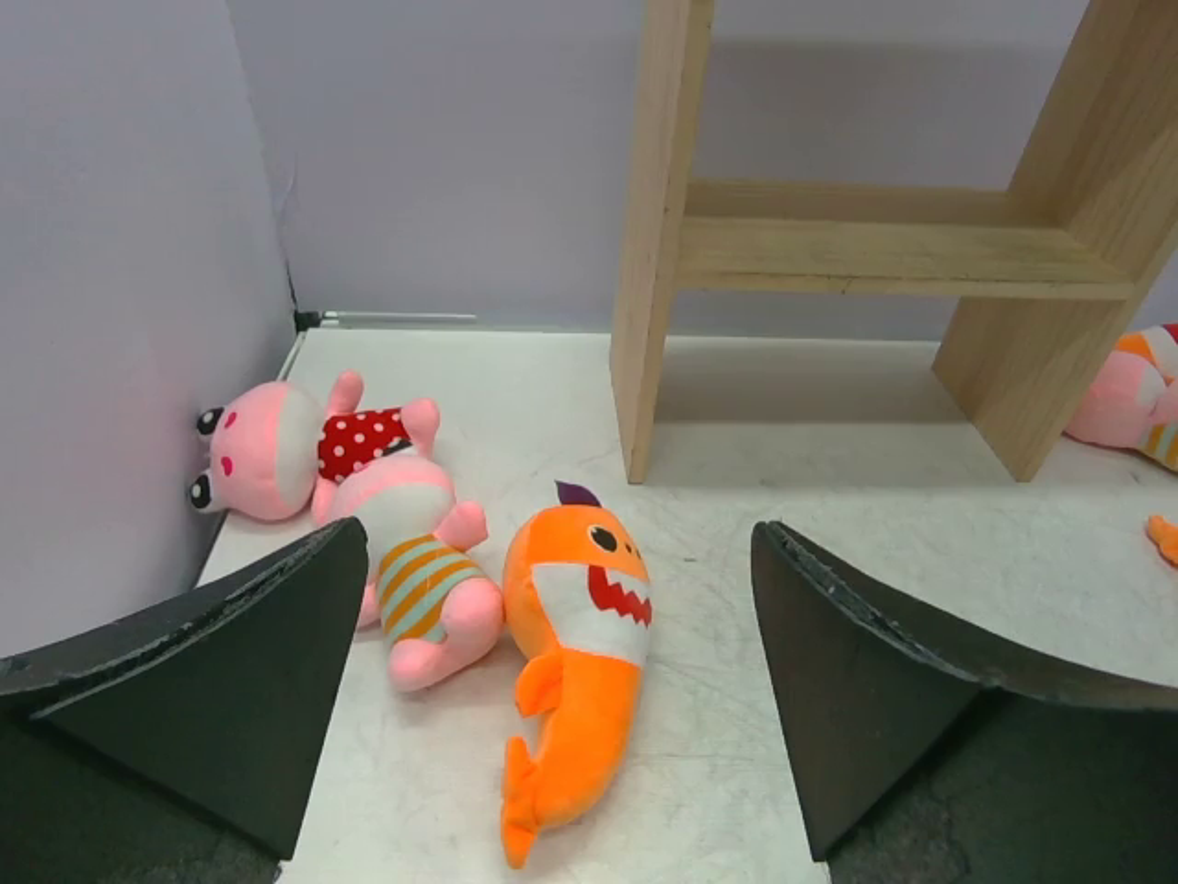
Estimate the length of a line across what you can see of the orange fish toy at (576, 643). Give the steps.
Actual size ≈ 21.5 cm
Opposite edges: (575, 819), (577, 487)
Size in the image = √((577 - 575)² + (819 - 487)²) = 332 px
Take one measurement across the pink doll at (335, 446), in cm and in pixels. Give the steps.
Actual size ≈ 17.6 cm
Opposite edges: (210, 446), (431, 446)
Size in the image = 431 - 210 = 221 px
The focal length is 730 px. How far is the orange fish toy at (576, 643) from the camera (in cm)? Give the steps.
Depth = focal length · actual size / size in the image = 730 · 21.5 / 332 = 47.3 cm
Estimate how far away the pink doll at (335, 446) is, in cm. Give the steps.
Depth = focal length · actual size / size in the image = 730 · 17.6 / 221 = 58.1 cm
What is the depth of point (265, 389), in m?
0.602
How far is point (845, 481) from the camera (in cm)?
69.1
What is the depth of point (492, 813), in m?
0.441
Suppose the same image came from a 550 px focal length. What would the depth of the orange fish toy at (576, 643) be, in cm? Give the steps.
Depth = focal length · actual size / size in the image = 550 · 21.5 / 332 = 35.6 cm
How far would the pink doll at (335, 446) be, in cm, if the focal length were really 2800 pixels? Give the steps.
Depth = focal length · actual size / size in the image = 2800 · 17.6 / 221 = 223.0 cm
